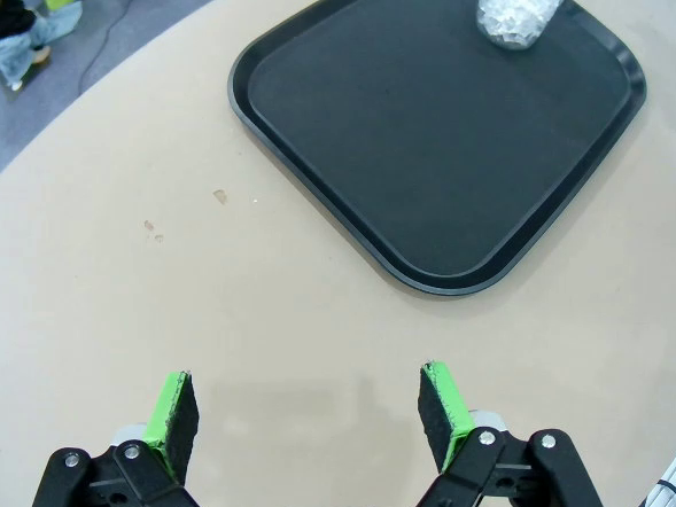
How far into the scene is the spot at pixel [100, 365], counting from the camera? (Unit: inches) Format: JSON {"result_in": 10.0}
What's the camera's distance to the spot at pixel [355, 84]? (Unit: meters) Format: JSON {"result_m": 0.303}
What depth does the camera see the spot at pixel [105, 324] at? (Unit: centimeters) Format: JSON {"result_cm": 26.2}
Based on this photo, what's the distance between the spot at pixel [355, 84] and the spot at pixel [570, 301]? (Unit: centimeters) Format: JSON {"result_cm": 22.5}
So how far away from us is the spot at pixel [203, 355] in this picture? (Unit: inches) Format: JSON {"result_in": 10.1}
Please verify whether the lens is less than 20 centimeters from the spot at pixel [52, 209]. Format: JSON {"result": false}
